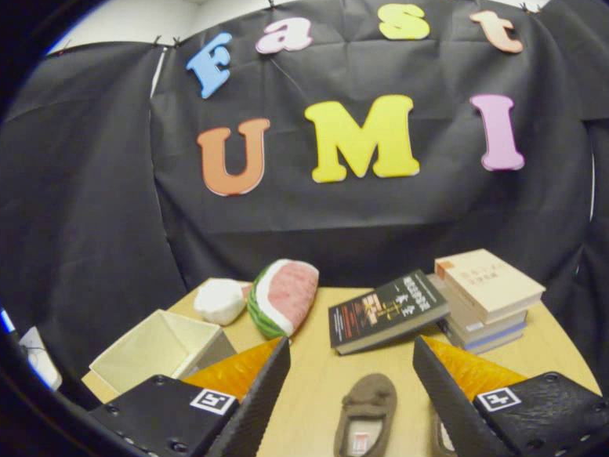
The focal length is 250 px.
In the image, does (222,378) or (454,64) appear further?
(454,64)

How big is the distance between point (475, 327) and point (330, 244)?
56.5 cm

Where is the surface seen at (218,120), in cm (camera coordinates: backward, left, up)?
(-89.2, 37.3, 48.8)

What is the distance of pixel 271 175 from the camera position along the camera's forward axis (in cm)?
87.1

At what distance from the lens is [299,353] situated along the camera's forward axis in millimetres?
500

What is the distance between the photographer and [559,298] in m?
0.611

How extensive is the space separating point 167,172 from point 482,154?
125.1 cm

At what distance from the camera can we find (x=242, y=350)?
52.6cm

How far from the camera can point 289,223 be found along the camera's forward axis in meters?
0.881

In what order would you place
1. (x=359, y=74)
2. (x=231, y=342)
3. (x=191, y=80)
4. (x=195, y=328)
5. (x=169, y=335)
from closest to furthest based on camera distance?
(x=195, y=328)
(x=169, y=335)
(x=231, y=342)
(x=359, y=74)
(x=191, y=80)

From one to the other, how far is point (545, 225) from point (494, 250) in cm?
24.3

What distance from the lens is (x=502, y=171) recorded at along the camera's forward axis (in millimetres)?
619

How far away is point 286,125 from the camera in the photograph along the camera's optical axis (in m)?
0.813

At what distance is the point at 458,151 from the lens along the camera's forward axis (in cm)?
65.3

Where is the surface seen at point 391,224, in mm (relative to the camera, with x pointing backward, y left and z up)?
(-771, -275, 14)

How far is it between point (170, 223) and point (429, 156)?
1115mm

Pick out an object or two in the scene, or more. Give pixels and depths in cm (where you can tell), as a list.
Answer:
- watermelon-slice plush (284, 297): 57.1 cm
- white plush (220, 299): 62.8 cm
- wooden table (313, 403): 34.0 cm
- dark book (386, 310): 48.8 cm
- storage box (159, 347)
- small brown slipper-like shoe (364, 420)

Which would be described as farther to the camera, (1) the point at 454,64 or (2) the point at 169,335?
(1) the point at 454,64
